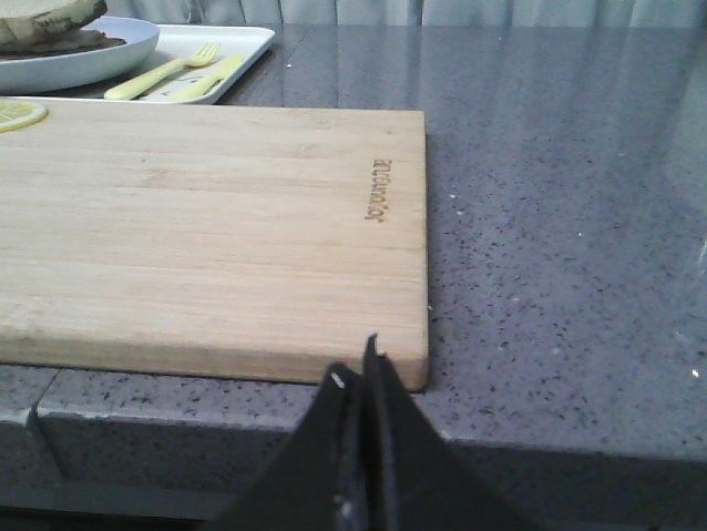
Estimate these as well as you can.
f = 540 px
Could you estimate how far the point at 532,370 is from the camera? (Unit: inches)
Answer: 8
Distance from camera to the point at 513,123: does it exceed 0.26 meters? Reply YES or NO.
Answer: YES.
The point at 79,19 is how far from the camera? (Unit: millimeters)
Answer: 433
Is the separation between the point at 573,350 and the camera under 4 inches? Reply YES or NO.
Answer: NO.
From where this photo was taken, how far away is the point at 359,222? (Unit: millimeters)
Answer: 251
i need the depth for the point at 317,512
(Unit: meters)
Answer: 0.07
